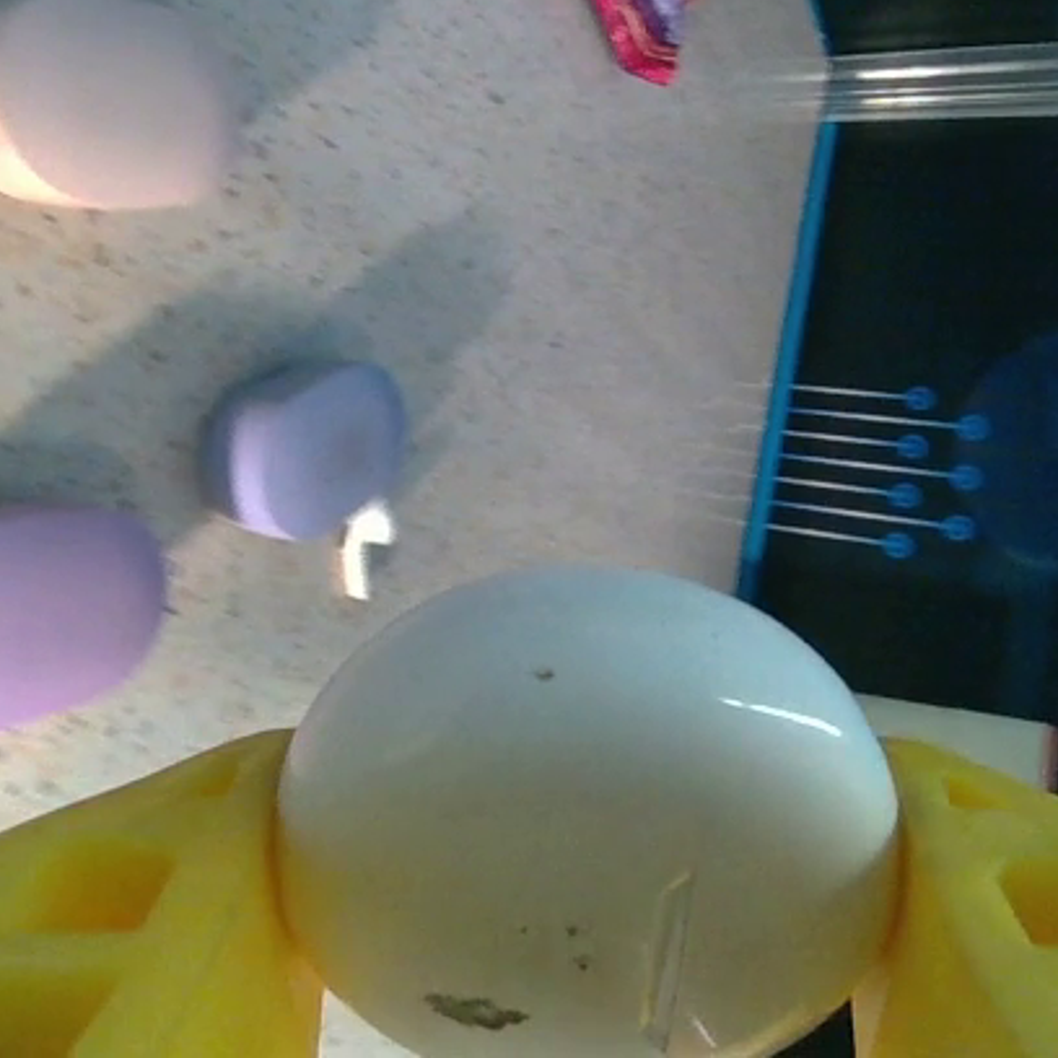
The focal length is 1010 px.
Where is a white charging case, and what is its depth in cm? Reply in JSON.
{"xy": [592, 774], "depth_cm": 6.9}
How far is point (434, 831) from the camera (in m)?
0.069
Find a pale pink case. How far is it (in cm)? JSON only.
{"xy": [84, 94], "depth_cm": 18.7}
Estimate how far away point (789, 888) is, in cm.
6.9
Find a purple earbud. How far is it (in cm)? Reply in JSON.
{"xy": [304, 452], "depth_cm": 25.1}
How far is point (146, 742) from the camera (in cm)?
24.7
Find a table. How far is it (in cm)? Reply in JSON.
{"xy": [525, 151], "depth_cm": 38.1}
